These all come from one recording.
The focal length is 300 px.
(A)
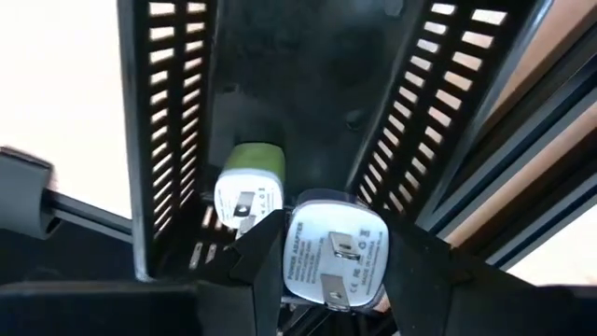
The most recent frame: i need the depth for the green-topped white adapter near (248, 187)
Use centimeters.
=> 13.6 centimeters.
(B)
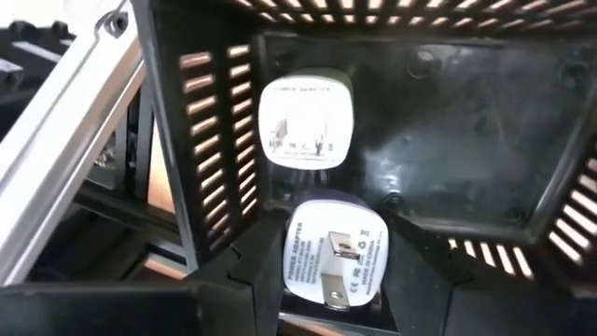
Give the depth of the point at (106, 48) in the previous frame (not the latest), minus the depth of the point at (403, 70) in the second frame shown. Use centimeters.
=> 2.0 centimeters.
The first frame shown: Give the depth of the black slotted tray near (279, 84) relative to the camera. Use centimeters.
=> 14.4 centimeters.
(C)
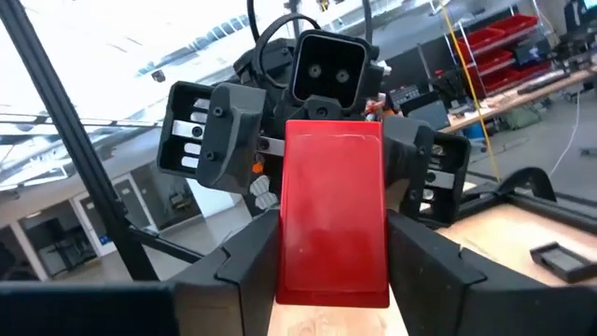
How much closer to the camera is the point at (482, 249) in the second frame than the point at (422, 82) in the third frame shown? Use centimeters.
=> 364.6 centimeters.
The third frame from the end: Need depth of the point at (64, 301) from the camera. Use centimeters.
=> 3.5 centimeters.
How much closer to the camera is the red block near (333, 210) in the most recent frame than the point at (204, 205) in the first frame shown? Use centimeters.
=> 7.8 centimeters.
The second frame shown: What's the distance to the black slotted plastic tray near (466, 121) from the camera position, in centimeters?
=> 11.8 centimeters.
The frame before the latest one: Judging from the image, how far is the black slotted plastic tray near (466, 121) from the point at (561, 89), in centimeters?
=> 3.1 centimeters.
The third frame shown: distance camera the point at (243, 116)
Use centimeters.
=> 15.1 centimeters.
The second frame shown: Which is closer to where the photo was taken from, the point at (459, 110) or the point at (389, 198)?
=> The point at (459, 110).
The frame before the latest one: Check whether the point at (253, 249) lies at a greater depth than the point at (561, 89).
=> No.
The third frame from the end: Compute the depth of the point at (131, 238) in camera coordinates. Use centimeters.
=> 18.9 centimeters.
